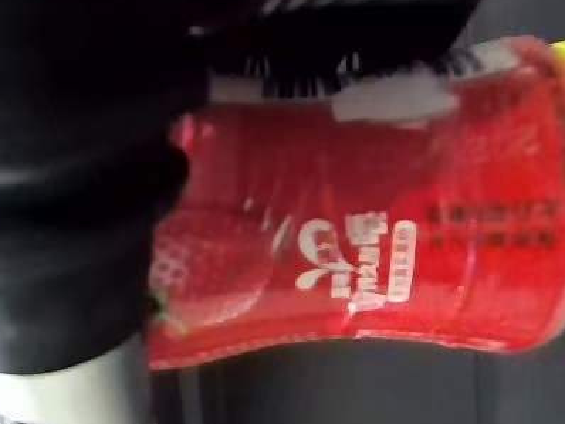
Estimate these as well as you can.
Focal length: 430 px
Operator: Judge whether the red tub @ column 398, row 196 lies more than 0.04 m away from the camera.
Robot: yes
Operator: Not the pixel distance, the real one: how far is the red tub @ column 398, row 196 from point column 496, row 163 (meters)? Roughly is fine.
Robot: 0.02 m
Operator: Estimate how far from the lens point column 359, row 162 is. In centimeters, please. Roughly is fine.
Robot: 9 cm
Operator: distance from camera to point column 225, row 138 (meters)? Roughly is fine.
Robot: 0.09 m
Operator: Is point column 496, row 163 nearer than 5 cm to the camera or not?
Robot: no
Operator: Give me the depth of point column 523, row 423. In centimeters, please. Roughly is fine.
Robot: 36 cm
